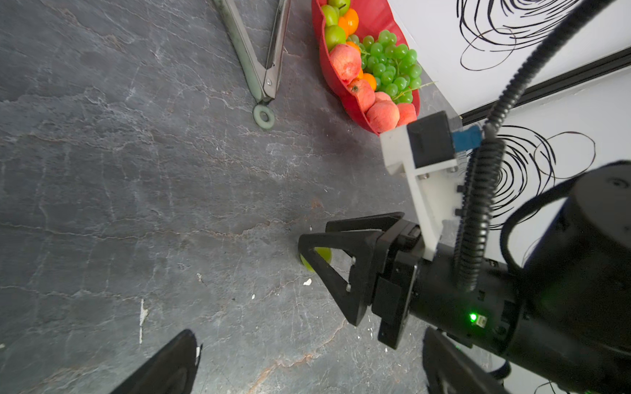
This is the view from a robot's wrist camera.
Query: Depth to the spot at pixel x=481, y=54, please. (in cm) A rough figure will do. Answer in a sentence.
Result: Relative to the camera, the spot at pixel x=481, y=54 sits at a depth of 65 centimetres.
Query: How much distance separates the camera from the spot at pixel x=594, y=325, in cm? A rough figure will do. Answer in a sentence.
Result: The spot at pixel x=594, y=325 is at a depth of 11 centimetres.
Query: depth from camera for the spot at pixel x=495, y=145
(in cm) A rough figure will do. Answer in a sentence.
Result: The estimated depth of the spot at pixel x=495, y=145 from the camera is 13 centimetres.
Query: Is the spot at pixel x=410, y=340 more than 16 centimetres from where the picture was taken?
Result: Yep
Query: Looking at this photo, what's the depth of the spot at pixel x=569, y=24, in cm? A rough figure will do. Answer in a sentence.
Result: In this image, the depth of the spot at pixel x=569, y=24 is roughly 11 centimetres.
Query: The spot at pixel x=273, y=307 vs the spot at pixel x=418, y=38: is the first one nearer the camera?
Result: Yep
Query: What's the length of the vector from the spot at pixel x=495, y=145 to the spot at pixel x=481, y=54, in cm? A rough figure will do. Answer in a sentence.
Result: The distance of the spot at pixel x=495, y=145 from the spot at pixel x=481, y=54 is about 69 centimetres.
